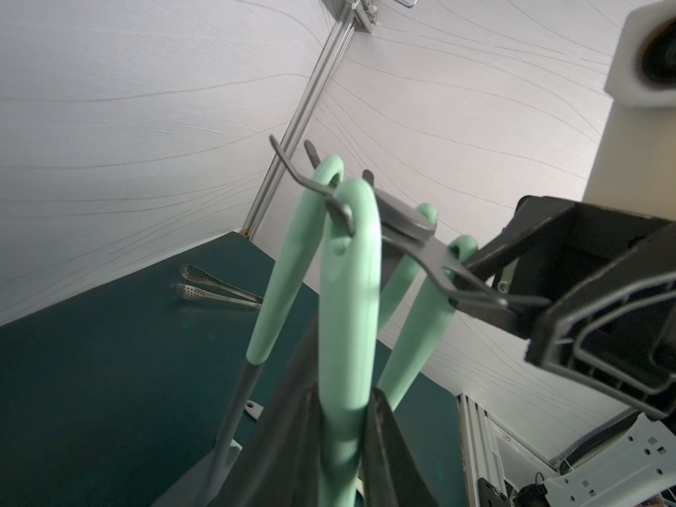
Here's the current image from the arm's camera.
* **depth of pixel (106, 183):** 37.4 centimetres
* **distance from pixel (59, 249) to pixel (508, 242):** 50.2 centimetres
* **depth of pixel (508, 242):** 11.2 centimetres
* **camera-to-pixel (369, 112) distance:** 64.3 centimetres
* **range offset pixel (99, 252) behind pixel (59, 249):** 5.9 centimetres
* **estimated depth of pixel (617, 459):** 37.8 centimetres
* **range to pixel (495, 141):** 58.1 centimetres
